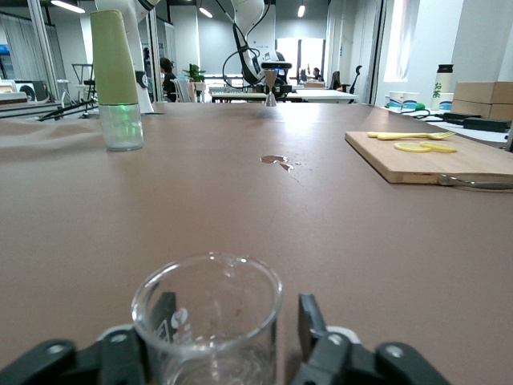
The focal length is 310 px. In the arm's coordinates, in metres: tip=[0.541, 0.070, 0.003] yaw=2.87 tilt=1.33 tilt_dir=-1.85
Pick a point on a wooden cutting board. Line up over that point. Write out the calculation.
Wooden cutting board: pixel (479, 162)
Where the gripper would land: (238, 306)
Offset right in the image ≈ 0.337 m
Offset up in the image ≈ 0.296 m
Image right, in the arm's axes = (cos(yaw), sin(yaw)) = (cos(2.87), sin(2.87)) = (-0.963, 0.268)
Image up, in the arm's axes = (-sin(yaw), cos(yaw)) = (-0.268, -0.963)
Move = offset right × image right + offset up × image up = 0.337 × (-0.963, 0.268) + 0.296 × (-0.268, -0.963) = (-0.404, -0.195) m
Goal = tip + move = (0.541, 0.070) + (-0.404, -0.195) = (0.137, -0.125) m
Distance to move = √((-0.404)² + (-0.195)²) = 0.449 m
Already lined up (within 0.02 m)? 0.449 ≥ 0.02, so no
